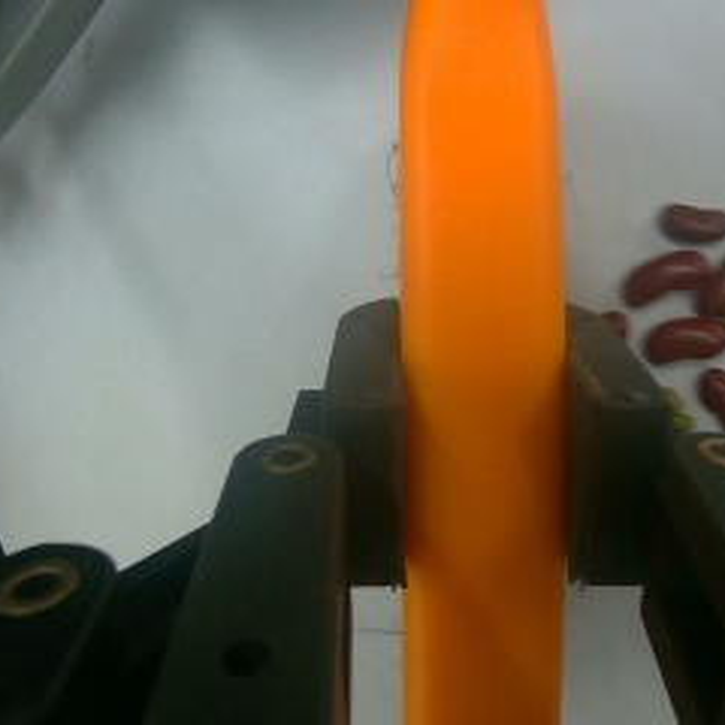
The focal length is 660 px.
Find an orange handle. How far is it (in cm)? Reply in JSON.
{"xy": [484, 324], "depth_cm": 7.2}
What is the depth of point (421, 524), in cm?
7.5
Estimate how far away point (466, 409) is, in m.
0.07
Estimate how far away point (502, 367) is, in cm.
7.3
